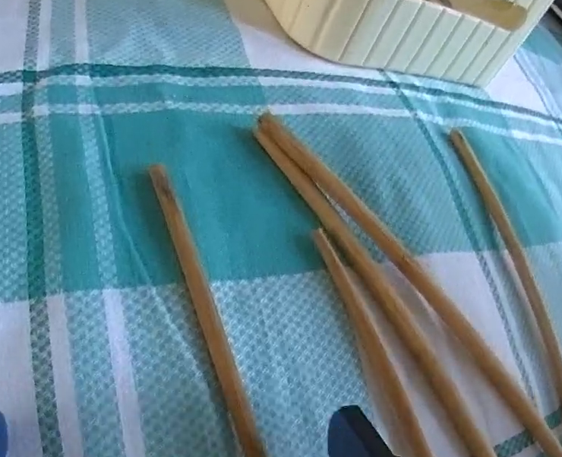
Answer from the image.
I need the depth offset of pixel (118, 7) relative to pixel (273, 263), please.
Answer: Approx. 4.6 cm
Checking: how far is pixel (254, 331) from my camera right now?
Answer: Approx. 13.6 cm
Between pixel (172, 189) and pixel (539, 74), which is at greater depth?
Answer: Pixel (539, 74)
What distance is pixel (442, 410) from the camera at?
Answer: Approx. 14.6 cm
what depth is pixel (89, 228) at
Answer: Approx. 13.4 cm
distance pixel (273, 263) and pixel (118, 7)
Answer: Approx. 14.5 cm
